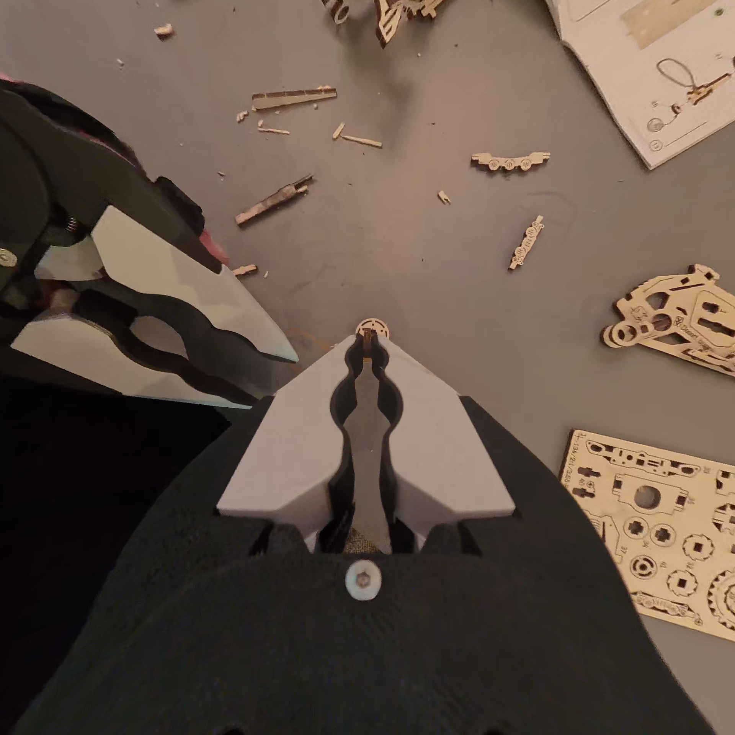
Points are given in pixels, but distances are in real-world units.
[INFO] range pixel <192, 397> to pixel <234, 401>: 2.0 cm
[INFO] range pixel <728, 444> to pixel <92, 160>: 31.1 cm
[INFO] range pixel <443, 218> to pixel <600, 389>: 13.3 cm
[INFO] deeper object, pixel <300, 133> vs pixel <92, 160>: Pixel <300, 133>
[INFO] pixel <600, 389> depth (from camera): 17.3 cm
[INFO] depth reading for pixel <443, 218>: 18.4 cm
